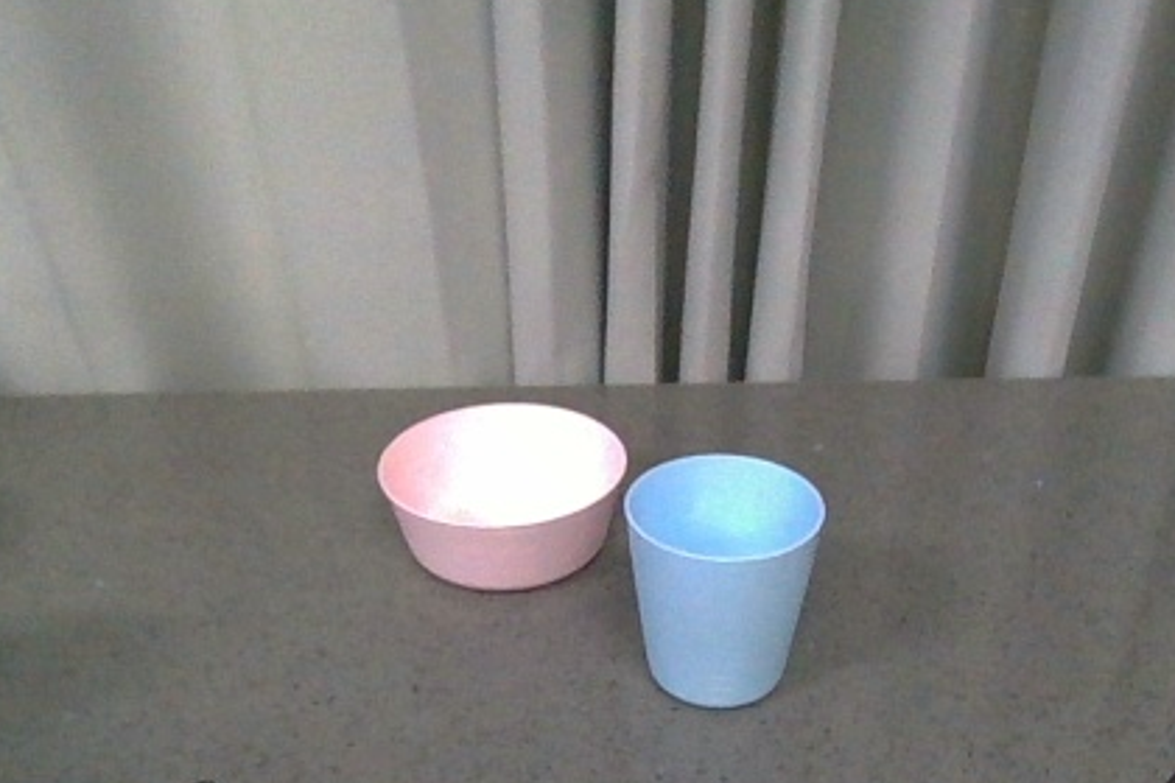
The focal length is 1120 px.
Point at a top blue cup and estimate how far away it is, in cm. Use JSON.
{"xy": [723, 529], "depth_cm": 46.8}
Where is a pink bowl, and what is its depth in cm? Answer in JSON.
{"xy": [499, 490], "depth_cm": 59.4}
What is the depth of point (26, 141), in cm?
63.4
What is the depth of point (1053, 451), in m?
0.643
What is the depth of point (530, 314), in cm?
69.8
